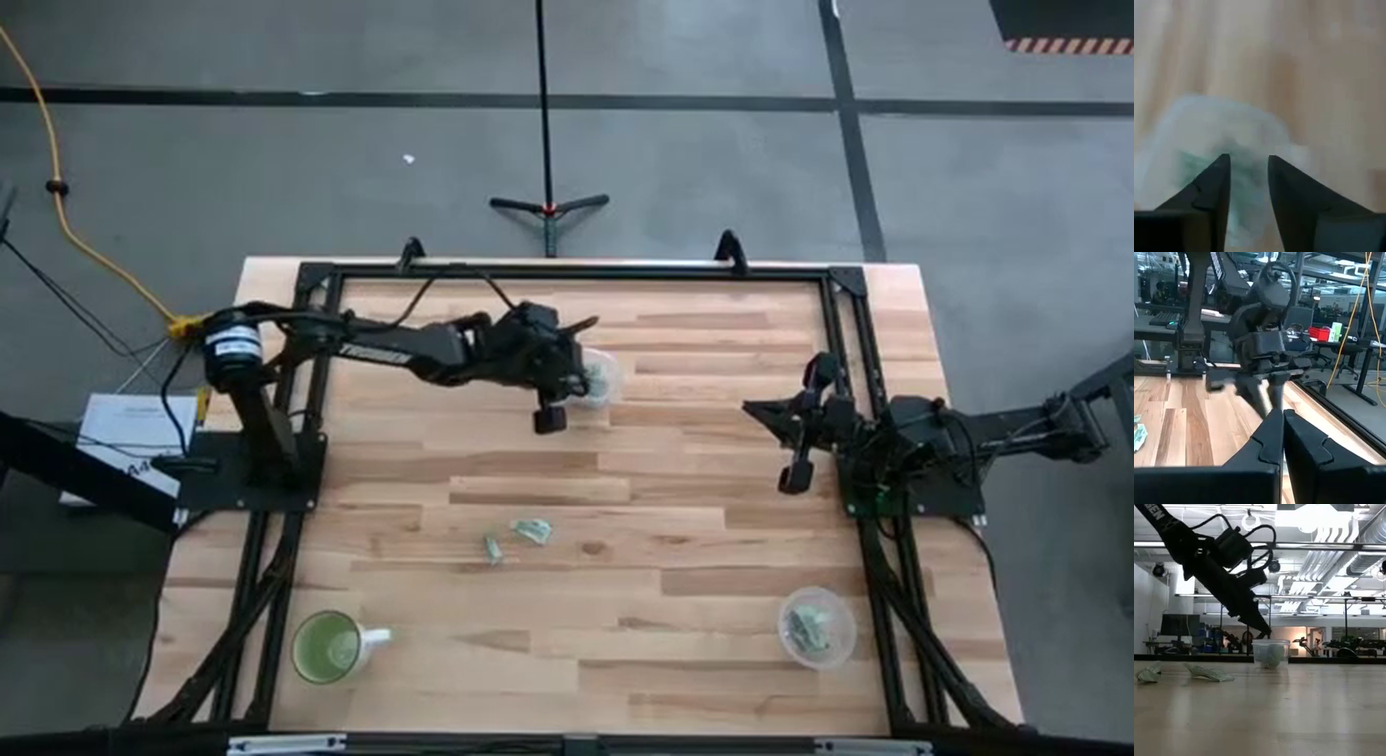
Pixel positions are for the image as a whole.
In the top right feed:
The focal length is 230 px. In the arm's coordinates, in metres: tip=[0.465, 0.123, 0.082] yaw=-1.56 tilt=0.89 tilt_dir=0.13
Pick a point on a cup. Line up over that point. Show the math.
Cup: pixel (1209, 141)
Spot straight below the gripper: (1259, 202)
Error right in the picture ≈ -0.040 m
Error up in the picture ≈ 0.053 m
Picture right, in the arm's axes = (cos(yaw), sin(yaw)) = (cos(-1.56), sin(-1.56)) = (0.011, -1.000)
Picture up, in the arm's axes = (-sin(yaw), cos(yaw)) = (1.000, 0.011)
Move = error right × picture right + error up × picture up = -0.040 × (0.011, -1.000) + 0.053 × (1.000, 0.011) = (0.053, 0.041) m
Goal = tip + move = (0.465, 0.123) + (0.053, 0.041) = (0.518, 0.164) m
Distance to move = √(0.053² + 0.041²) = 0.067 m
Lined up already (within 0.02 m)? 0.067 ≥ 0.02, so no
